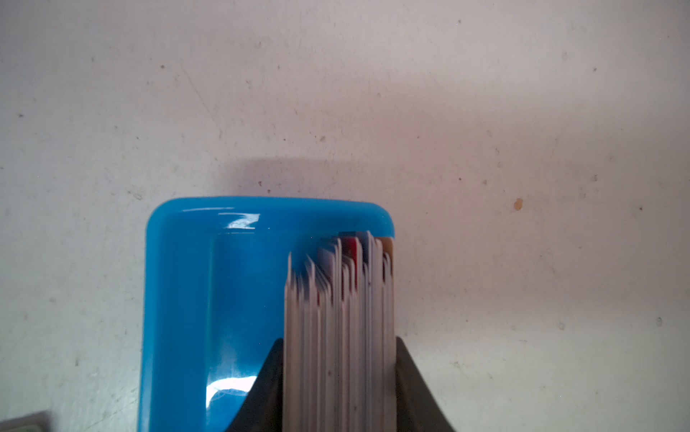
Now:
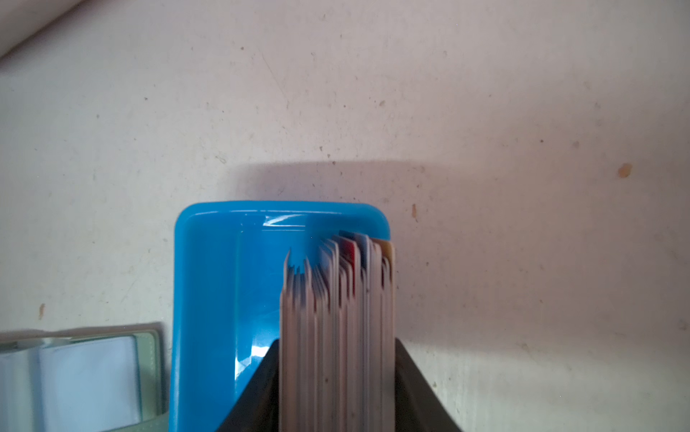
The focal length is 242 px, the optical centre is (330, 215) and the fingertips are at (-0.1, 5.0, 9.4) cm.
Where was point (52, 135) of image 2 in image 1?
out of view
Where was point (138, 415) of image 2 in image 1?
out of view
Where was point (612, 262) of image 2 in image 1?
[514, 280]
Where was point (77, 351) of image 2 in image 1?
out of view
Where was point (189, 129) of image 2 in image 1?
[88, 157]
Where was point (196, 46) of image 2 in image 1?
[98, 57]
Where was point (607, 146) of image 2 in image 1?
[506, 184]
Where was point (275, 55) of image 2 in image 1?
[204, 79]
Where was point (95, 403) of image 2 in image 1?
out of view
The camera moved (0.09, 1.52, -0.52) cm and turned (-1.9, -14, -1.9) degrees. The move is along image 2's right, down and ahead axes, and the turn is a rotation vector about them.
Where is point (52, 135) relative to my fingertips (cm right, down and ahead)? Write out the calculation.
Same point in image 1: out of view, so can't triangulate
Depth by eye ~ 16.4 cm
Right of the camera ~ -18.9 cm
Down from the camera ~ -5.1 cm
From the fingertips = (right, down, depth) - fingertips = (-18.9, -5.1, 16.4) - (-0.1, 5.0, 9.4) = (-18.8, -10.1, 7.0) cm
Between the fingers? no
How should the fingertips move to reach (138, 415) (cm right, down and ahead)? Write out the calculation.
Same point in image 1: out of view, so can't triangulate
Depth by eye ~ 14.1 cm
Right of the camera ~ -11.2 cm
Down from the camera ~ 11.0 cm
From the fingertips = (right, down, depth) - fingertips = (-11.2, 11.0, 14.1) - (-0.1, 5.0, 9.4) = (-11.1, 6.0, 4.7) cm
Between the fingers? no
